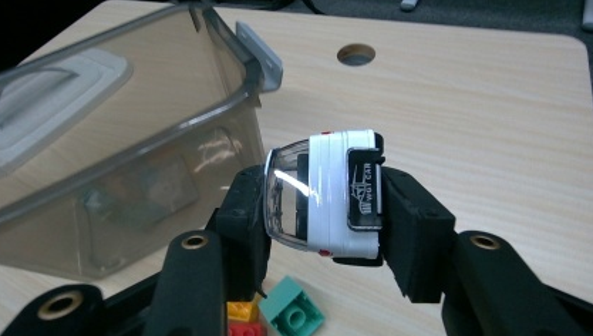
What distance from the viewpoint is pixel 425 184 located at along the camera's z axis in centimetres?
28.1

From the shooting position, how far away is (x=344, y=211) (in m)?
0.086

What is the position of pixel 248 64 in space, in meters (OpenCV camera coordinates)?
(-0.032, -0.069, 0.206)

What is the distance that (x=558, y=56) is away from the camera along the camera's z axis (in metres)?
0.350

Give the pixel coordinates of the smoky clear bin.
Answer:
[114,161]

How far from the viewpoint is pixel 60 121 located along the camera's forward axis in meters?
0.298

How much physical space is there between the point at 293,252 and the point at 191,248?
204 mm

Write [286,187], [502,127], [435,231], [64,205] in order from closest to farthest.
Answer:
1. [435,231]
2. [286,187]
3. [64,205]
4. [502,127]

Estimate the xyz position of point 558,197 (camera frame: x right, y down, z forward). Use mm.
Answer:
(218, 24, 257)

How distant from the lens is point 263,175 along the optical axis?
9.5 cm

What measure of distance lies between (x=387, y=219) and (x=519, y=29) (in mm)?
1677

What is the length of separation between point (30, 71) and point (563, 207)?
1.492 feet

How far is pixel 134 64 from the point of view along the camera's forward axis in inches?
11.55

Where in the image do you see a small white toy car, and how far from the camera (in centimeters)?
[327, 198], 8.8 centimeters

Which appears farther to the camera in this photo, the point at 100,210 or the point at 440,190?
the point at 440,190

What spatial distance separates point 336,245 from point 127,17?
0.649 meters

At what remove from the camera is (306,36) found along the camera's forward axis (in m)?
0.445

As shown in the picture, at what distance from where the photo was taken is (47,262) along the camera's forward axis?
0.219m

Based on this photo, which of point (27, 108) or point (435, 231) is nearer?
point (435, 231)
